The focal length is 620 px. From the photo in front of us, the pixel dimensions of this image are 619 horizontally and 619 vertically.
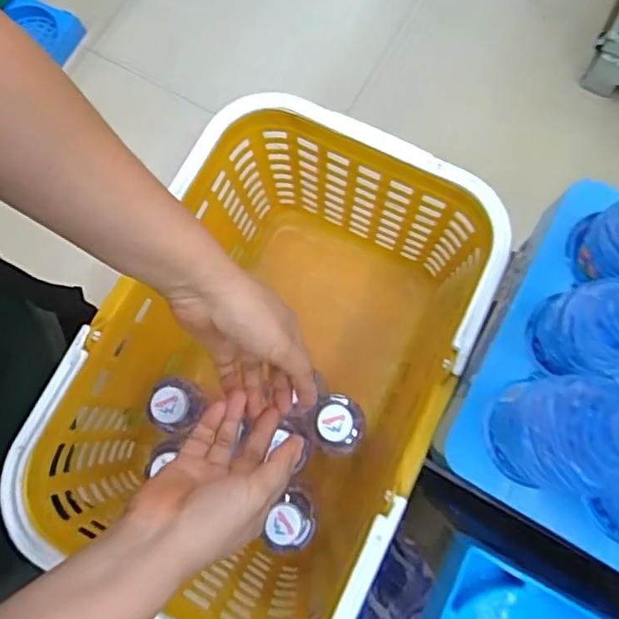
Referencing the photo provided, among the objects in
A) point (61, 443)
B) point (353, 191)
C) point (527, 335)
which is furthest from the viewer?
point (353, 191)

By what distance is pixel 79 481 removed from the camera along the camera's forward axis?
0.60 meters

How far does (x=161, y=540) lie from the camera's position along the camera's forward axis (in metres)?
0.37

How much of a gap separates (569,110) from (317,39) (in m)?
0.71

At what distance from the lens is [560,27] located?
4.262ft

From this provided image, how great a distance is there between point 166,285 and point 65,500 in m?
0.28

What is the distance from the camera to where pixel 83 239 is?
1.218 ft

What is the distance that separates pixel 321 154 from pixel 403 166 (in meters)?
0.10

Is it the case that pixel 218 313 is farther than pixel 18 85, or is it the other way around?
pixel 218 313

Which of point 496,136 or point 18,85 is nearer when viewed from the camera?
point 18,85

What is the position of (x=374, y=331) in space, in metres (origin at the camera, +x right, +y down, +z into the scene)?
(0.080, 0.023, 0.765)

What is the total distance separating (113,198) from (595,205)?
1.213 feet

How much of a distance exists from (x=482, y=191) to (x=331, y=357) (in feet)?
1.02

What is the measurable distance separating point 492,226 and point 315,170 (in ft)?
0.69

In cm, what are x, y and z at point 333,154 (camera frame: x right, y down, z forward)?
(2.5, -15.5, 60.0)

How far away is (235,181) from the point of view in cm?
63.6

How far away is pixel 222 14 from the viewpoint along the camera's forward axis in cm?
170.0

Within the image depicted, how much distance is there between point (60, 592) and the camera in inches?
13.67

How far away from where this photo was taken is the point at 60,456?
57.4cm

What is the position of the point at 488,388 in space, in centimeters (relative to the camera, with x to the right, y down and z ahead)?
(13.9, 5.9, 48.9)

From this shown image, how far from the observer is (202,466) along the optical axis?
1.467ft

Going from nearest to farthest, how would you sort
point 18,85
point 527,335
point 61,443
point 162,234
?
point 18,85 → point 162,234 → point 527,335 → point 61,443

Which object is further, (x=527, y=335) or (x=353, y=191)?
(x=353, y=191)
